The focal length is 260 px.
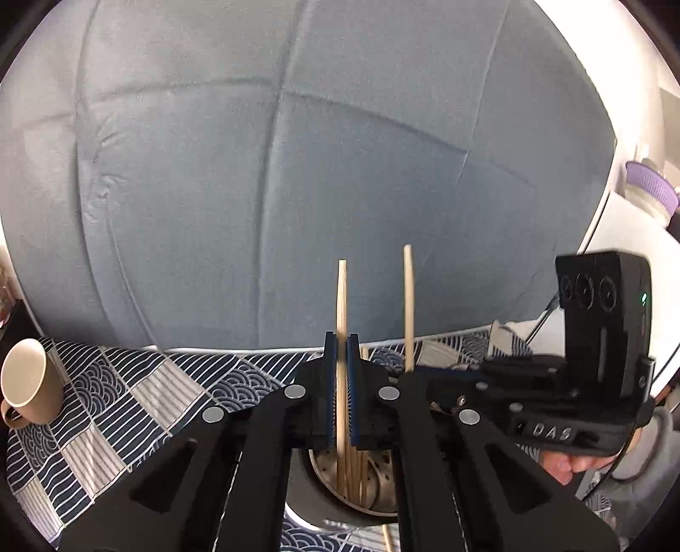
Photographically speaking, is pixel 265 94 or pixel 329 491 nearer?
pixel 329 491

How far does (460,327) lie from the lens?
18.33 inches

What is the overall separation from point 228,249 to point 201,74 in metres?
0.162

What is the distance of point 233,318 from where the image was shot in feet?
0.948

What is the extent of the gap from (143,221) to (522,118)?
17.55 inches

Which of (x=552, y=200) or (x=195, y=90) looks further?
(x=552, y=200)

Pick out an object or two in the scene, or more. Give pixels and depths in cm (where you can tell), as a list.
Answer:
- blue-and-white patterned cloth (128,408)
- pale wooden chopstick (341,292)
- round perforated metal holder (378,488): 20.8 cm
- beige mug (28,384)
- grey-blue upholstered panel (298,169): 20.8 cm

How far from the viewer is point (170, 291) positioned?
239mm

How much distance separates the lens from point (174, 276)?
0.231 metres

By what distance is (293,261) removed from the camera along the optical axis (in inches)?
10.41

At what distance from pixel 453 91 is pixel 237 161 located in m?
0.217

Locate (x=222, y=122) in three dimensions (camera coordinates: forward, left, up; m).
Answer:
(0.164, 0.090, 0.120)

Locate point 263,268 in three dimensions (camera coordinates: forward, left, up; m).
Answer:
(0.259, 0.076, 0.008)

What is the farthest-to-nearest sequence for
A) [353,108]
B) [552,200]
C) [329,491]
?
[552,200] → [353,108] → [329,491]

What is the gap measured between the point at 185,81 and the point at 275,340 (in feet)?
1.020

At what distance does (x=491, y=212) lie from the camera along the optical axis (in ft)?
1.002

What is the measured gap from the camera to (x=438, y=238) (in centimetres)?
30.3

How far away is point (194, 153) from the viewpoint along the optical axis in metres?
0.171
